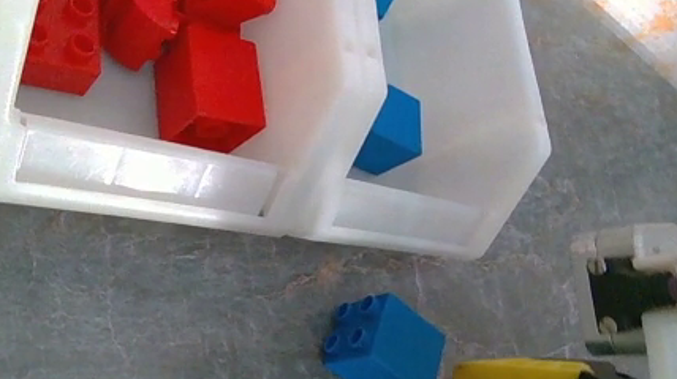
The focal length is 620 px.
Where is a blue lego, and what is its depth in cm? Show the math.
Position in the image: (383, 346)
Opposite edges: (333, 333), (442, 354)
Size in pixels = sqrt((442 - 333)^2 + (354 - 333)^2) = 111 px
Real size ≈ 4.9 cm
Distance from the camera = focal length * real size / size in pixels = 620 * 4.9 / 111 = 27.4 cm
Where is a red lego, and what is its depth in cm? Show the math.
Position in the image: (211, 108)
Opposite edges: (157, 91), (260, 83)
Size in pixels = sqrt((260 - 157)^2 + (91 - 83)^2) = 103 px
Real size ≈ 4.1 cm
Distance from the camera = focal length * real size / size in pixels = 620 * 4.1 / 103 = 24.7 cm
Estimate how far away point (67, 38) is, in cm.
22.0
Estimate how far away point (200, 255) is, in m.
0.25
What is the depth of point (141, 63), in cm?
24.9
